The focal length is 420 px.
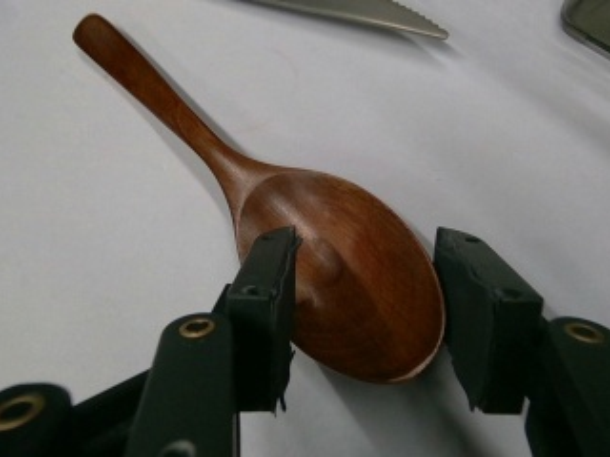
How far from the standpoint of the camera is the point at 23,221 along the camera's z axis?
0.145 m

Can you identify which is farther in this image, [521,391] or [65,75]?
[65,75]

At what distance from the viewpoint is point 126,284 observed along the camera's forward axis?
0.127 meters

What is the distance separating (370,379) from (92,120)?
0.452 feet

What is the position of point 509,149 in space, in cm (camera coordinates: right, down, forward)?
(6.0, -2.3, 11.8)

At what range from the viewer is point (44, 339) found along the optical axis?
0.125 metres

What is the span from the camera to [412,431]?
95 mm

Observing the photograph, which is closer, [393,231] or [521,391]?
[521,391]

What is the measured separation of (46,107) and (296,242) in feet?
0.445

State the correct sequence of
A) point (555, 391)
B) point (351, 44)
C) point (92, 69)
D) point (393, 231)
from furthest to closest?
point (92, 69), point (351, 44), point (393, 231), point (555, 391)

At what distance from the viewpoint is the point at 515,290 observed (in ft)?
0.222

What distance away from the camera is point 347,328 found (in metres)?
0.086

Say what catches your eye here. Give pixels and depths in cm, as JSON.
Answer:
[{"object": "wooden spoon", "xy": [340, 277], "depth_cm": 8.8}]

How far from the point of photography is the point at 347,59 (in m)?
0.145

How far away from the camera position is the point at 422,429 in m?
0.095

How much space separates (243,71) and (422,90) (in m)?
0.065

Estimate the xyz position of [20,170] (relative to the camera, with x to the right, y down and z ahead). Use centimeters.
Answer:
(-10.4, -2.1, 15.6)

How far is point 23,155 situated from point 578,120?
0.190 meters
